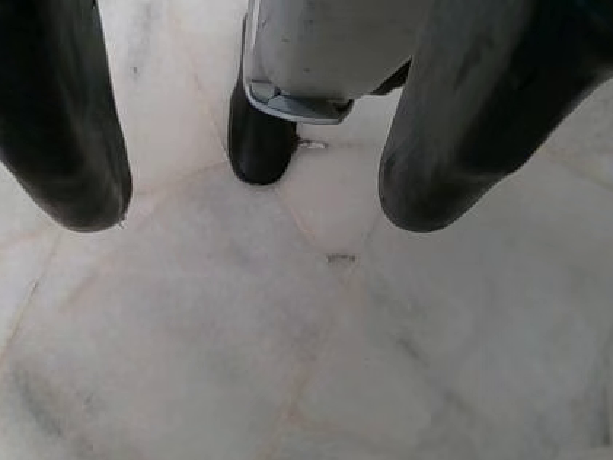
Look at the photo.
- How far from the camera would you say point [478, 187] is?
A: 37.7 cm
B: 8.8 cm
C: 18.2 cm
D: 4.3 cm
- B
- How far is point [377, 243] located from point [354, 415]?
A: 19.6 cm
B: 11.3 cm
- A
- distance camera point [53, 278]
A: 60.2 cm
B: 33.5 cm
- A
